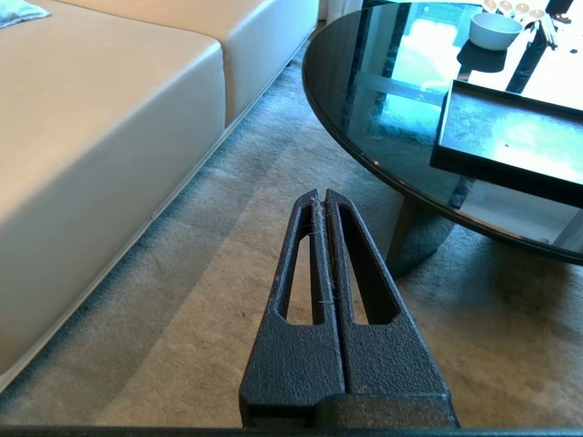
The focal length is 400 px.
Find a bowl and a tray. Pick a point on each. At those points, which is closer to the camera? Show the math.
Bowl: pixel (495, 29), depth ≈ 96.8 cm
Tray: pixel (570, 155), depth ≈ 64.2 cm
Comparison: 64.2 < 96.8
Answer: tray
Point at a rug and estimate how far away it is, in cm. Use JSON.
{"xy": [548, 331], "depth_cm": 91.6}
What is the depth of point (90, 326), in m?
0.869
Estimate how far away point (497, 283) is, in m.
1.004
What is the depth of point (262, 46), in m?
1.193
